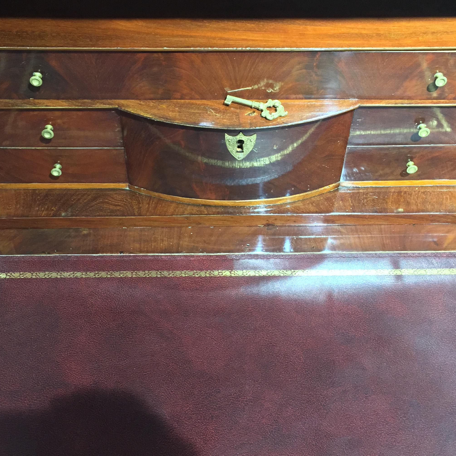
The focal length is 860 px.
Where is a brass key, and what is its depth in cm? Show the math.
Location: (260, 106)
Edges: (226, 98), (287, 112)
Span in the image = sqrt((287 - 226)**2 + (112 - 98)**2) = 63 px
Real span ~ 7.8 cm
Distance = focal length * real span / span in the image = 860 * 7.8 / 63 = 106.5 cm
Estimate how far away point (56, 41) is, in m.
1.01
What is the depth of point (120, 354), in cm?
102.8
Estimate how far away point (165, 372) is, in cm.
101.3
